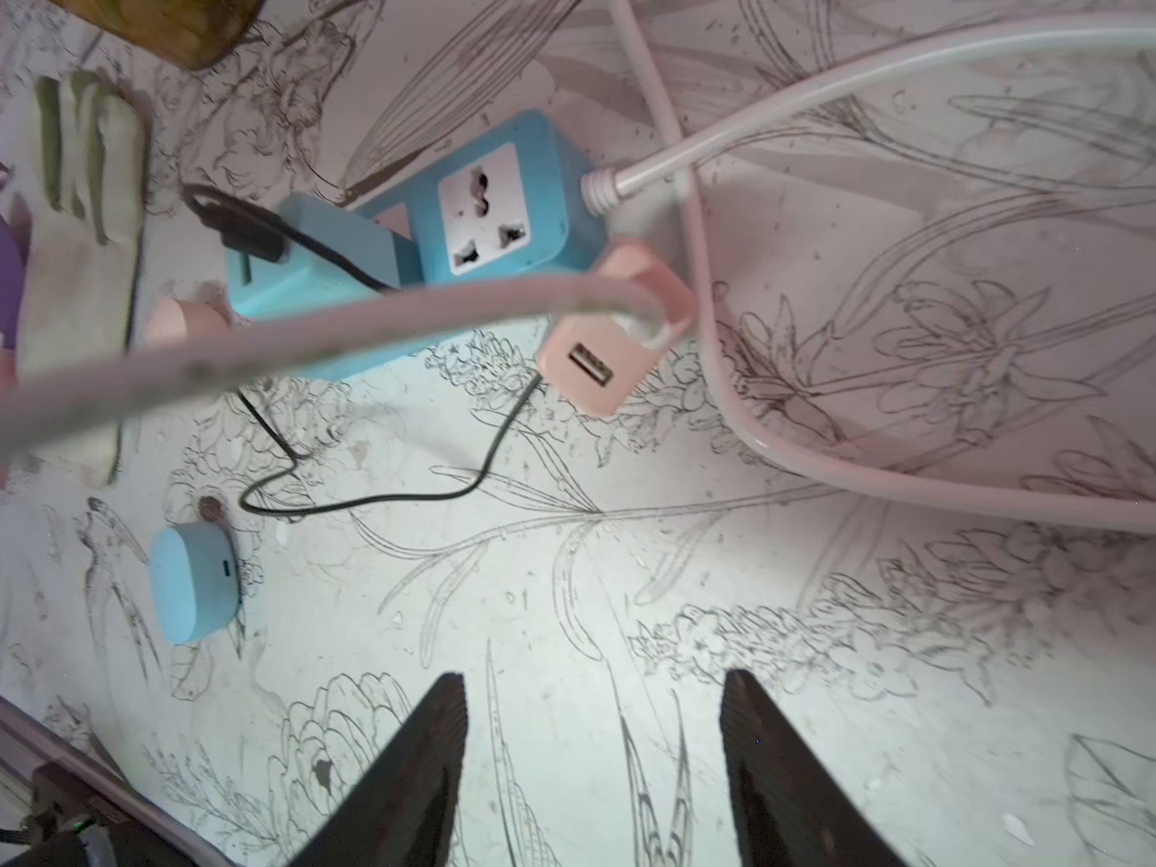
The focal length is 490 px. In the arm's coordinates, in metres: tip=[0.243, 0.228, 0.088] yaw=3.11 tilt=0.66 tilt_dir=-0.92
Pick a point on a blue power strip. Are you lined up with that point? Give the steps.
Blue power strip: at (505, 212)
Going straight down, the gripper lands at: (698, 592)
Offset right in the picture ≈ -0.056 m
Offset up in the picture ≈ 0.119 m
Picture right, in the arm's axes = (cos(yaw), sin(yaw)) = (cos(3.11), sin(3.11)) = (-1.000, 0.032)
Picture up, in the arm's axes = (-sin(yaw), cos(yaw)) = (-0.032, -1.000)
Move = offset right × picture right + offset up × picture up = -0.056 × (-1.000, 0.032) + 0.119 × (-0.032, -1.000) = (0.052, -0.121) m
Goal = tip + move = (0.243, 0.228) + (0.052, -0.121) = (0.295, 0.107) m
Distance to move = √(0.052² + (-0.121)²) = 0.132 m
Lined up (within 0.02 m)? 0.132 ≥ 0.02, so no
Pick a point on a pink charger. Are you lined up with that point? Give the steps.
Pink charger: at (597, 361)
Going straight down, the gripper lands at: (698, 592)
Offset right in the picture ≈ -0.015 m
Offset up in the picture ≈ 0.069 m
Picture right, in the arm's axes = (cos(yaw), sin(yaw)) = (cos(3.11), sin(3.11)) = (-1.000, 0.032)
Picture up, in the arm's axes = (-sin(yaw), cos(yaw)) = (-0.032, -1.000)
Move = offset right × picture right + offset up × picture up = -0.015 × (-1.000, 0.032) + 0.069 × (-0.032, -1.000) = (0.013, -0.069) m
Goal = tip + move = (0.243, 0.228) + (0.013, -0.069) = (0.256, 0.159) m
Distance to move = √(0.013² + (-0.069)²) = 0.070 m
Lined up (within 0.02 m)? 0.070 ≥ 0.02, so no
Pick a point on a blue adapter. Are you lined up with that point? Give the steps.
Blue adapter: at (352, 243)
Going straight down, the gripper lands at: (698, 592)
Offset right in the picture ≈ -0.092 m
Offset up in the picture ≈ 0.105 m
Picture right, in the arm's axes = (cos(yaw), sin(yaw)) = (cos(3.11), sin(3.11)) = (-1.000, 0.032)
Picture up, in the arm's axes = (-sin(yaw), cos(yaw)) = (-0.032, -1.000)
Move = offset right × picture right + offset up × picture up = -0.092 × (-1.000, 0.032) + 0.105 × (-0.032, -1.000) = (0.089, -0.108) m
Goal = tip + move = (0.243, 0.228) + (0.089, -0.108) = (0.332, 0.120) m
Distance to move = √(0.089² + (-0.108)²) = 0.140 m
Lined up (within 0.02 m)? 0.140 ≥ 0.02, so no
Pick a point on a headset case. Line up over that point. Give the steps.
Headset case: at (191, 583)
Going straight down, the gripper lands at: (698, 592)
Offset right in the picture ≈ -0.255 m
Offset up in the picture ≈ -0.022 m
Picture right, in the arm's axes = (cos(yaw), sin(yaw)) = (cos(3.11), sin(3.11)) = (-1.000, 0.032)
Picture up, in the arm's axes = (-sin(yaw), cos(yaw)) = (-0.032, -1.000)
Move = offset right × picture right + offset up × picture up = -0.255 × (-1.000, 0.032) + (-0.022) × (-0.032, -1.000) = (0.256, 0.014) m
Goal = tip + move = (0.243, 0.228) + (0.256, 0.014) = (0.499, 0.242) m
Distance to move = √(0.256² + 0.014²) = 0.256 m
Lined up already (within 0.02 m)? 0.256 ≥ 0.02, so no
